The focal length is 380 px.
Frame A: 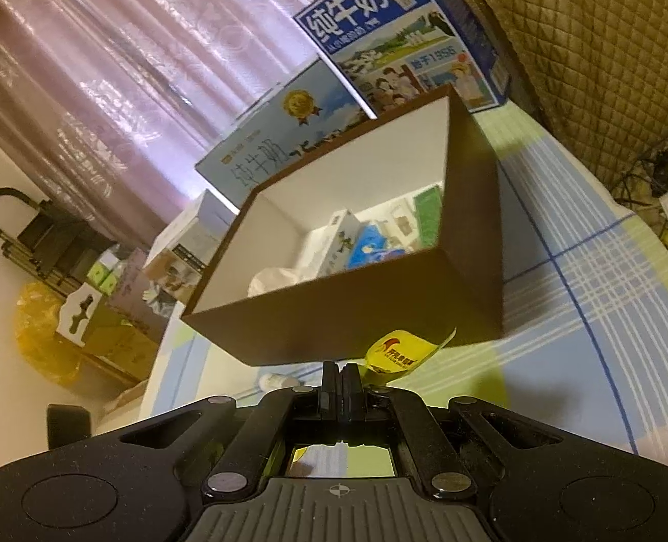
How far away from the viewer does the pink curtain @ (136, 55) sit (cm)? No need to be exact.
125
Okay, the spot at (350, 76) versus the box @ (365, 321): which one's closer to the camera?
box @ (365, 321)
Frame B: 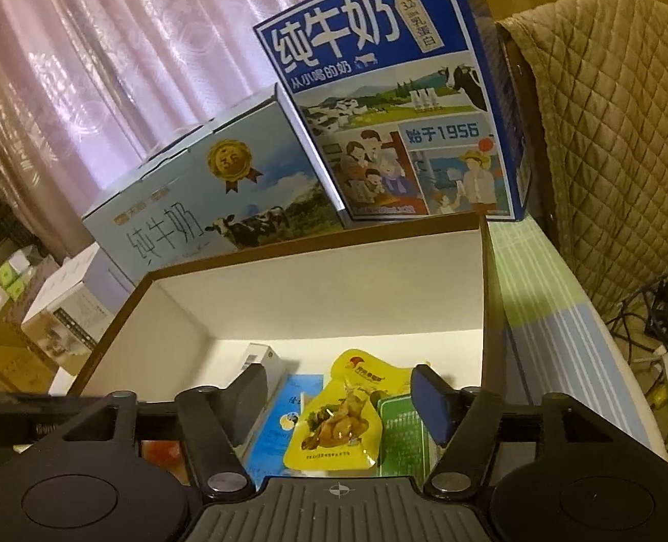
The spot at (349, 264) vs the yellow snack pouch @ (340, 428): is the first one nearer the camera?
no
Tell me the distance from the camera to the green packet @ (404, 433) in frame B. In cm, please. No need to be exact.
20
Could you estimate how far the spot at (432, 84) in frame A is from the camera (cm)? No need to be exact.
52
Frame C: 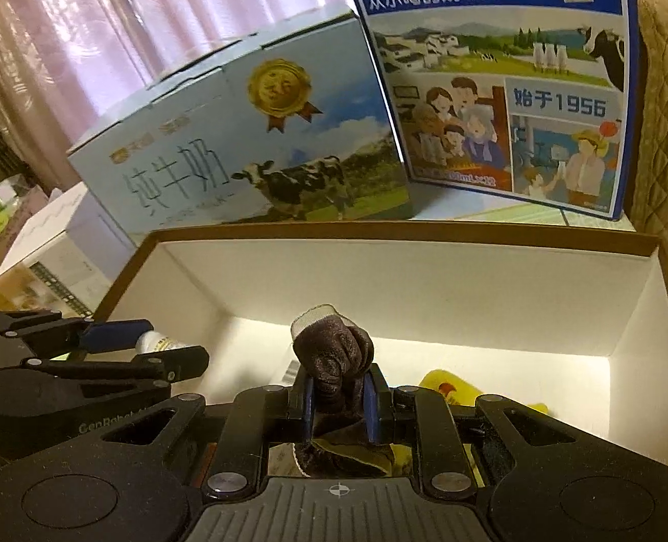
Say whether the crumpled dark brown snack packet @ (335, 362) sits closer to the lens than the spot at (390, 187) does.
yes
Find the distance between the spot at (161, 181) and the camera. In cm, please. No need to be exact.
30
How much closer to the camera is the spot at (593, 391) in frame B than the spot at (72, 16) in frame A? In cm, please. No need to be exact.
87
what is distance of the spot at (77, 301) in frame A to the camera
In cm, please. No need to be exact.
149
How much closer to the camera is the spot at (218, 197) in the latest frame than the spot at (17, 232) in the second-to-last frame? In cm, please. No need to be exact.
116
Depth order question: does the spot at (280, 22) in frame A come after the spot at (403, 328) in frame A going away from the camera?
yes
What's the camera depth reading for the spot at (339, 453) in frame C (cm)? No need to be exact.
11
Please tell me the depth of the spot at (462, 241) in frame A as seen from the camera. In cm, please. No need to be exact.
25
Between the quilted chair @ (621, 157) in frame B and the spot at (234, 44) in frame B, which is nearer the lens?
quilted chair @ (621, 157) in frame B
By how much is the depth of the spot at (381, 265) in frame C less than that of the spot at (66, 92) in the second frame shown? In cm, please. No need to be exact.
89
